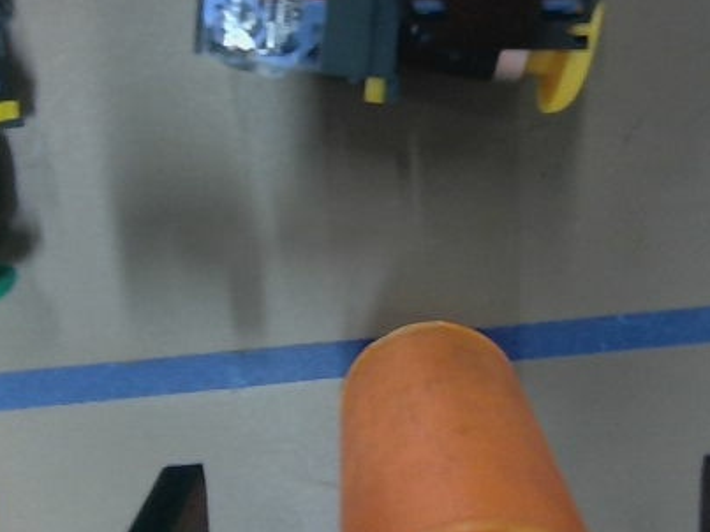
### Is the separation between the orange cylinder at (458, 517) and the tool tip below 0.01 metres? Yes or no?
No.

